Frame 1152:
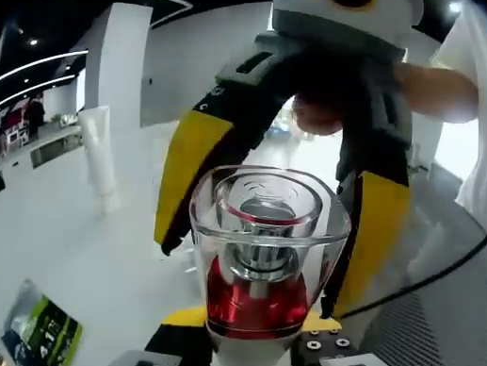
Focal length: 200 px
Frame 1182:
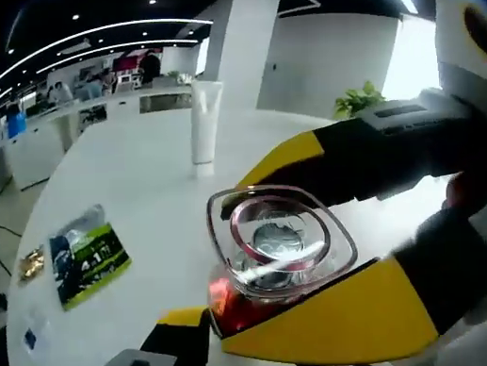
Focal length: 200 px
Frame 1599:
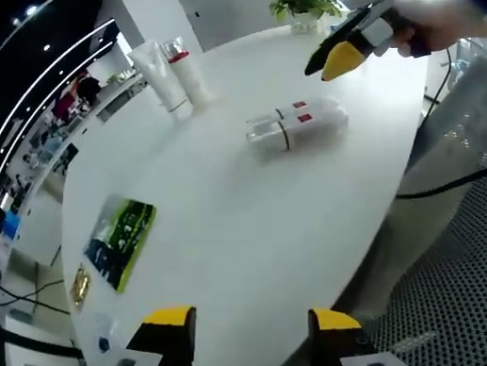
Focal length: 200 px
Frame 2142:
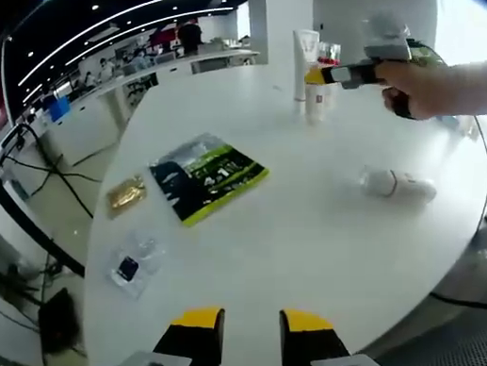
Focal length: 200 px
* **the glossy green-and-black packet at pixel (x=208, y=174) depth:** 257 millimetres
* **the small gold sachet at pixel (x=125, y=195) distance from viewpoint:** 249 millimetres
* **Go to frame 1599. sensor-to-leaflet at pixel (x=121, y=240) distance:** 224 millimetres
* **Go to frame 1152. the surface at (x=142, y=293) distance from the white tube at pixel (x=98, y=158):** 219 millimetres
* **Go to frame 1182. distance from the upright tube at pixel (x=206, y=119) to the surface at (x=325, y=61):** 2820 millimetres
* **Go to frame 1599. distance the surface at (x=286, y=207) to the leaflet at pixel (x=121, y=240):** 214 millimetres
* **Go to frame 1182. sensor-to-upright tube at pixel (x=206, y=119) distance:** 330 millimetres
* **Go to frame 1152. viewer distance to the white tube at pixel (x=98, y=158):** 256 millimetres
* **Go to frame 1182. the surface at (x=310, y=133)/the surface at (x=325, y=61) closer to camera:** the surface at (x=310, y=133)
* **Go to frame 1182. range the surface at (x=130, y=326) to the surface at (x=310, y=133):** 218 millimetres
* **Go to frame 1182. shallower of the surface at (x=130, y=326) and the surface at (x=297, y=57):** the surface at (x=130, y=326)
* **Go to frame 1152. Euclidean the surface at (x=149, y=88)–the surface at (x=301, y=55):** 3587 millimetres
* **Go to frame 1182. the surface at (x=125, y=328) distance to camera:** 132 millimetres
